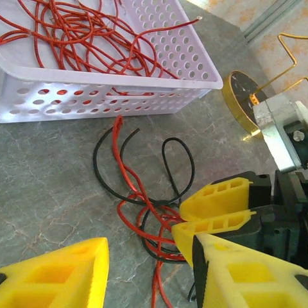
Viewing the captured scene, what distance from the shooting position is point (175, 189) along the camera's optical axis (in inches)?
11.88

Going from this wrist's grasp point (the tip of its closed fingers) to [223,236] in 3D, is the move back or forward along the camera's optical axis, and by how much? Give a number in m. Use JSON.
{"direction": "forward", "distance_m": 0.064}

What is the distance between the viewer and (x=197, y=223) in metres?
0.18

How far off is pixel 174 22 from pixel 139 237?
286mm

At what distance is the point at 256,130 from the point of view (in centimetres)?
47.9

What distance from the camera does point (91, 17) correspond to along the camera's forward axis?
33.1 cm

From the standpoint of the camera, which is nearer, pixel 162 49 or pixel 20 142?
pixel 20 142

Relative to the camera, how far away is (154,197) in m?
0.28

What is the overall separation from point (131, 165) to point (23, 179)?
4.44 inches

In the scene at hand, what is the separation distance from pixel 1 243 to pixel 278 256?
0.620 ft

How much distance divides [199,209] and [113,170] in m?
0.10

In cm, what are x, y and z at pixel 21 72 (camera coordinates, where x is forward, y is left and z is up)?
(15.3, 8.2, 5.0)

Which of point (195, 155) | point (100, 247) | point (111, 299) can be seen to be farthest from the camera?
point (195, 155)

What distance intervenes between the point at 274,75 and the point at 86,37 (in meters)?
0.65

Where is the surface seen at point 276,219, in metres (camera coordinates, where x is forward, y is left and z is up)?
(0.155, -0.075, -0.040)

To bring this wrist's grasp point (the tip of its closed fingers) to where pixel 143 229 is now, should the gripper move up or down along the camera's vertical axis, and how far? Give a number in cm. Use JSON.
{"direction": "down", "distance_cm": 4.0}

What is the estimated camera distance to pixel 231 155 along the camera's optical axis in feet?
1.36

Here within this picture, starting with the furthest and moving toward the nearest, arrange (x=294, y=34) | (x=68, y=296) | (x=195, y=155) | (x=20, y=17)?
(x=294, y=34), (x=195, y=155), (x=20, y=17), (x=68, y=296)

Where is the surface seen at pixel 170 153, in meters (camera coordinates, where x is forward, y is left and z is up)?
(0.328, -0.021, 0.000)

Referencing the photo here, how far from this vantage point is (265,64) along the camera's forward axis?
0.77m

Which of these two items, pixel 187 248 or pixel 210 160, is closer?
pixel 187 248

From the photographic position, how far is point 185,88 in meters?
0.26

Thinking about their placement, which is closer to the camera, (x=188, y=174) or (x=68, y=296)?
(x=68, y=296)

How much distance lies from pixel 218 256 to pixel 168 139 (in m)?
0.27

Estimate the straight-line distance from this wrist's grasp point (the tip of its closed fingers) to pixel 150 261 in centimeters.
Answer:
16.5

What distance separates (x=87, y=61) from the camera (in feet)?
0.96

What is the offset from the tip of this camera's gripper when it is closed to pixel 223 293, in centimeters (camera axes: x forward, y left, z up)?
(-3.8, -1.6, 0.4)
